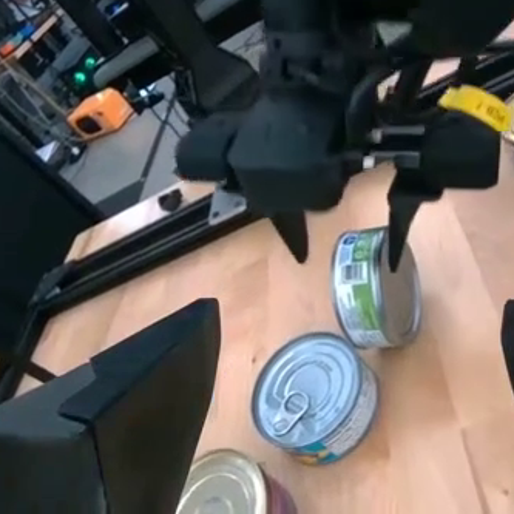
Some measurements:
From the image, the width of the plain-lidded tin @ (315, 399) is estimated at 9.0 centimeters.
The plain-lidded tin @ (315, 399) sits 33.8 centimeters from the camera.
The distance of the plain-lidded tin @ (315, 399) from the silver-lidded tin @ (377, 298) is about 8.6 centimeters.
The range from the camera to the silver-lidded tin @ (377, 298) is 31.0 centimeters.
